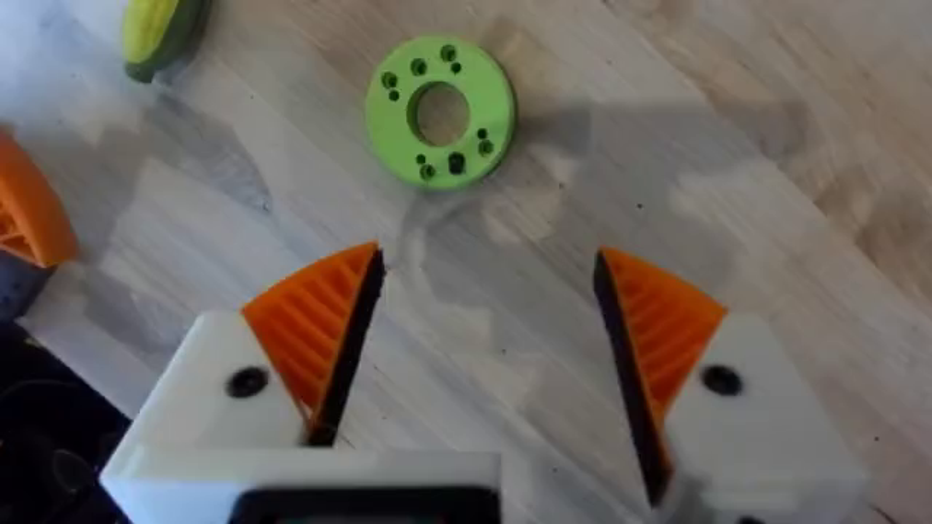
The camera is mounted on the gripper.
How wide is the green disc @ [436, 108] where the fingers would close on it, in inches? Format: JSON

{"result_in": 3.5}

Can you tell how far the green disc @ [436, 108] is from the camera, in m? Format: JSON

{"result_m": 0.328}

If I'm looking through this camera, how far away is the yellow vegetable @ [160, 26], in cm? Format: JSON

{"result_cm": 31.2}

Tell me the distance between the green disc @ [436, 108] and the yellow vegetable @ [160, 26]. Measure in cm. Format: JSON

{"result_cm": 16.6}

